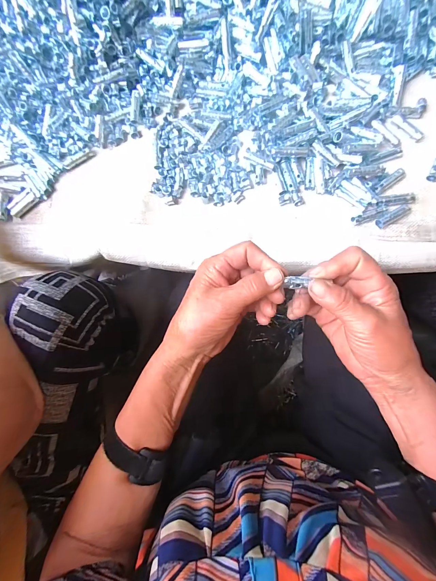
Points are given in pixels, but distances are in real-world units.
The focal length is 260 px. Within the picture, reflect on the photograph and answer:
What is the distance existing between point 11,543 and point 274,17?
0.696 metres

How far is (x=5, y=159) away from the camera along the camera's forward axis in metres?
0.365

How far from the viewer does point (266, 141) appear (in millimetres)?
323

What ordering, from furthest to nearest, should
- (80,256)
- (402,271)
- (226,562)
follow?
(80,256) → (402,271) → (226,562)

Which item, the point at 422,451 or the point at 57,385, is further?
the point at 57,385

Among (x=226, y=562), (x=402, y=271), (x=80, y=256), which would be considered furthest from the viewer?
(x=80, y=256)

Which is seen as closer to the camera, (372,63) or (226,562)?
(226,562)

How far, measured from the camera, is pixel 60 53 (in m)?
0.328

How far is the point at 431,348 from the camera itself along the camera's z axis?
23.05 inches

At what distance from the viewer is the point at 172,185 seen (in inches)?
13.02

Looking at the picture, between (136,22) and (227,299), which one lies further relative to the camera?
(136,22)

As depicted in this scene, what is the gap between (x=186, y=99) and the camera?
1.143ft

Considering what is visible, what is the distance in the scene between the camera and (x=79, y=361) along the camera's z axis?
0.318 m

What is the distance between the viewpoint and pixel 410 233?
293 mm

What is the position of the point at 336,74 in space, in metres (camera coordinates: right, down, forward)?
(0.148, -0.269, 0.323)

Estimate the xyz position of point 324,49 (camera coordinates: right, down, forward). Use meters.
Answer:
(0.129, -0.293, 0.316)

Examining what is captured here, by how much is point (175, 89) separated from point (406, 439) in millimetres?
478

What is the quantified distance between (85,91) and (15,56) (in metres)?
0.087

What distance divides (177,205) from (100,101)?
0.570 ft

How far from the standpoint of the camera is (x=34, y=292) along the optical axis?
0.292 meters

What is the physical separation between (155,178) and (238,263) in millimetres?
183

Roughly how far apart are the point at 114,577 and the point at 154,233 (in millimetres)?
328

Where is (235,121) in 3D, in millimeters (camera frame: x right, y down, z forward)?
(23, -217, 331)
